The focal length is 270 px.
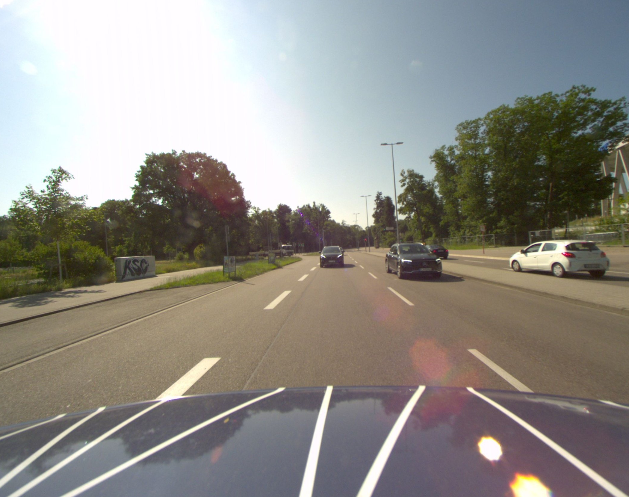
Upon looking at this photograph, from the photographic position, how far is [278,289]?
1131cm

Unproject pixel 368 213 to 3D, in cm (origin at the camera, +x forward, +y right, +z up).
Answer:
(5820, 1185, 758)

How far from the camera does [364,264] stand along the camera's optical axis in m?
22.6

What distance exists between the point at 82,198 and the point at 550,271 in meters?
22.8

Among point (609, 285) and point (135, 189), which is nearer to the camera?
point (609, 285)

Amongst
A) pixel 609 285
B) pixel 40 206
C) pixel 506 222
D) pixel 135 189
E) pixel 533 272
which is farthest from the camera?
pixel 135 189

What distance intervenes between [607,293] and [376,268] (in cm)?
1220

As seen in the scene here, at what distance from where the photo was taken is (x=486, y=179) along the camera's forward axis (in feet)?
146

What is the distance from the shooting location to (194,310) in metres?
8.28

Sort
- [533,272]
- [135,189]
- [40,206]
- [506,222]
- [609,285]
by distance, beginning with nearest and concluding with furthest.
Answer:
1. [609,285]
2. [533,272]
3. [40,206]
4. [506,222]
5. [135,189]

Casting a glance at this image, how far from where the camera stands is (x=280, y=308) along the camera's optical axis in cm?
769

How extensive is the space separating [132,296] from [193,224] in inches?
1431

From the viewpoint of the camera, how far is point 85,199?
15.6m

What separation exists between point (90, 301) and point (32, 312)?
5.08 feet

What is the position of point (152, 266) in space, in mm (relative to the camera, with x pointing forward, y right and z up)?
(19886, -11285, -1297)

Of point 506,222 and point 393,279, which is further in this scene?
point 506,222

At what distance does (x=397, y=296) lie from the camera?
28.3 ft

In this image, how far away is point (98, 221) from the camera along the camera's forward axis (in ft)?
52.5

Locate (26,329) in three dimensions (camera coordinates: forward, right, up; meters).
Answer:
(7.06, -6.95, -1.97)

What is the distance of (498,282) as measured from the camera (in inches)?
388

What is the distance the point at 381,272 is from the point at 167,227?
125 feet

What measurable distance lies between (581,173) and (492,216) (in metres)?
16.4

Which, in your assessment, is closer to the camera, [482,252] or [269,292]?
[269,292]
